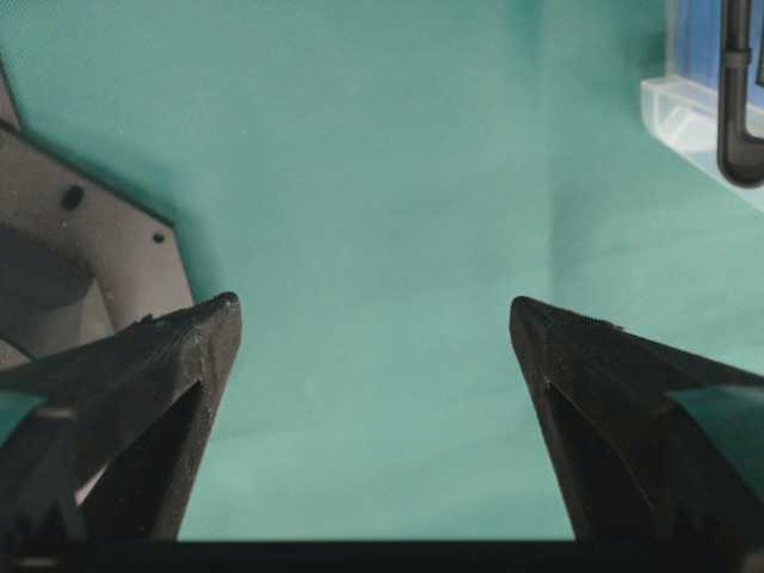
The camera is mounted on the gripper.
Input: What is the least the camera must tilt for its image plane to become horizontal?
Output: 28 deg.
